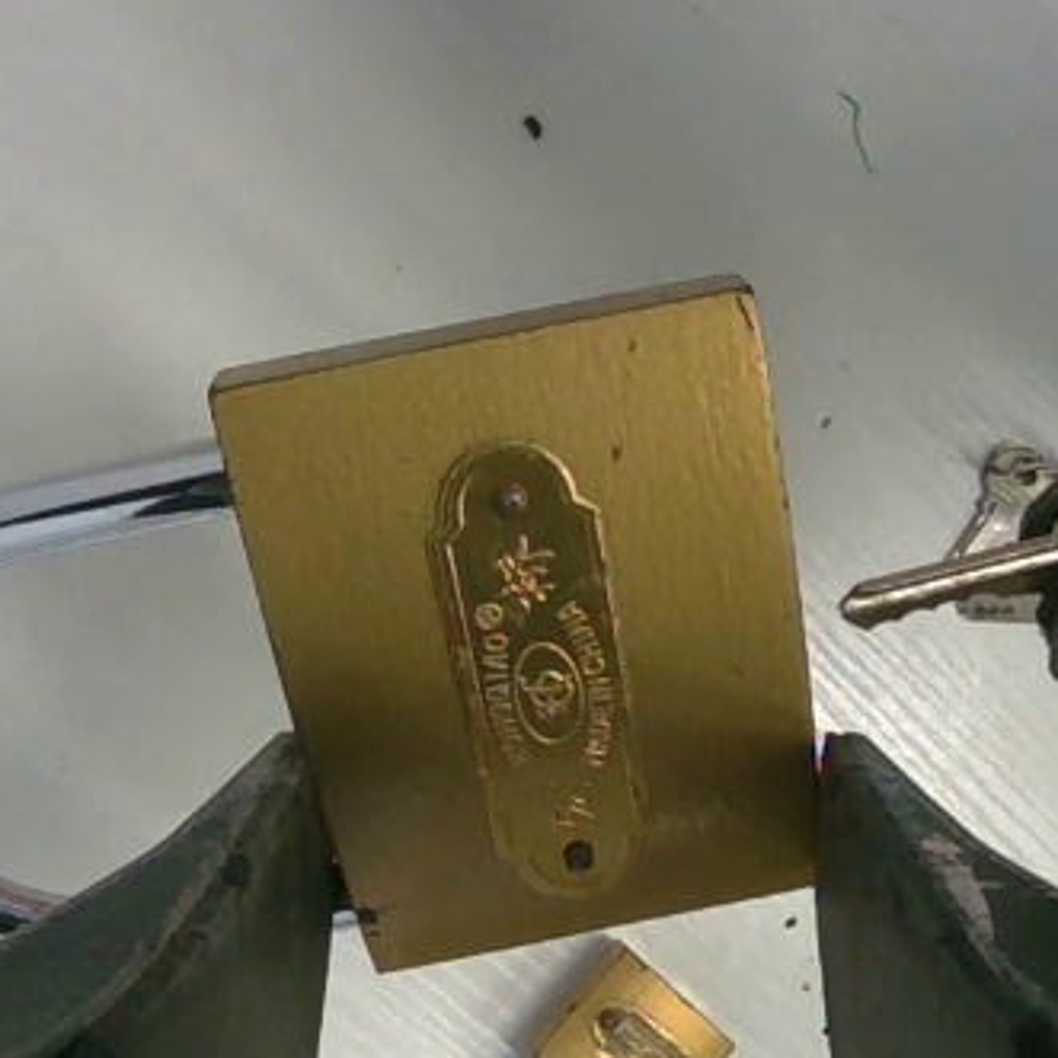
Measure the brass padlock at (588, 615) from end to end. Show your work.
Physical size: about 4.9 cm
Endpoints: (284, 675), (795, 575)
Size in pixels = sqrt((795 - 284)^2 + (675 - 575)^2) = 521 px
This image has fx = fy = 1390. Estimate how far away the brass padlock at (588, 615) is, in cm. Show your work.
Distance = focal length * physical size / size in pixels = 1390 * 4.9 / 521 = 13.1 cm
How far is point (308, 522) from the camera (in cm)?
12.5
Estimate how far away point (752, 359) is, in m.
0.13
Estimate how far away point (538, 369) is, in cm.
12.4
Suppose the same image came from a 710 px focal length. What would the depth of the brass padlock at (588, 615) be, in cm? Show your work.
Distance = focal length * physical size / size in pixels = 710 * 4.9 / 521 = 6.7 cm
